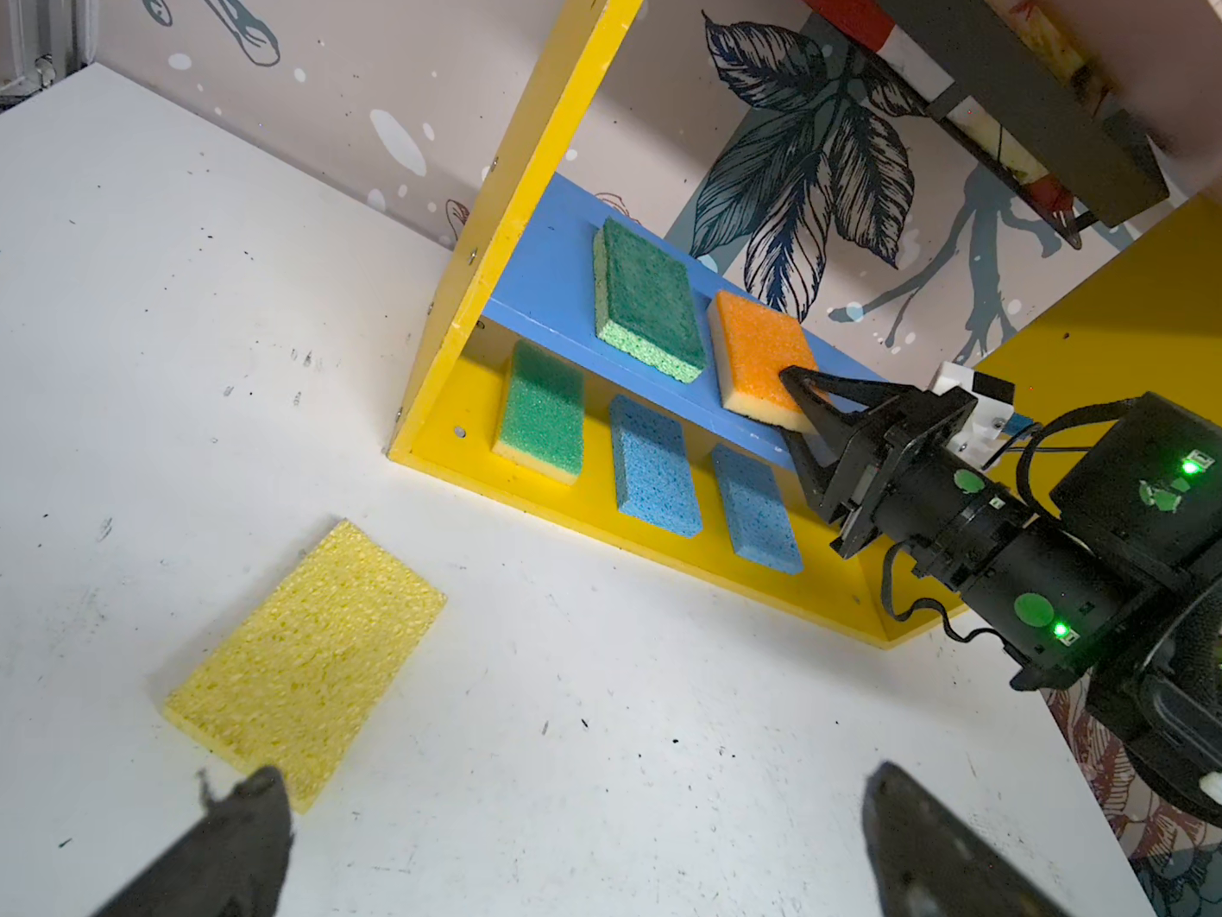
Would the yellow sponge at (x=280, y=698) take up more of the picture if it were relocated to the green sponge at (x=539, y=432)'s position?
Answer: no
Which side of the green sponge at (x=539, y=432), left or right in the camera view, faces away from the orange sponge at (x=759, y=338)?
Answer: left
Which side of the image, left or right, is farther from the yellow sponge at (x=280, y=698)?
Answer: right
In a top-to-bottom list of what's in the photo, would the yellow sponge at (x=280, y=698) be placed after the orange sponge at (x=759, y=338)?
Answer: yes
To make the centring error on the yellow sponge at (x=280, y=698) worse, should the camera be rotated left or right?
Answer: right
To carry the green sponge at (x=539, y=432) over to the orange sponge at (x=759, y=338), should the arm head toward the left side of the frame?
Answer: no
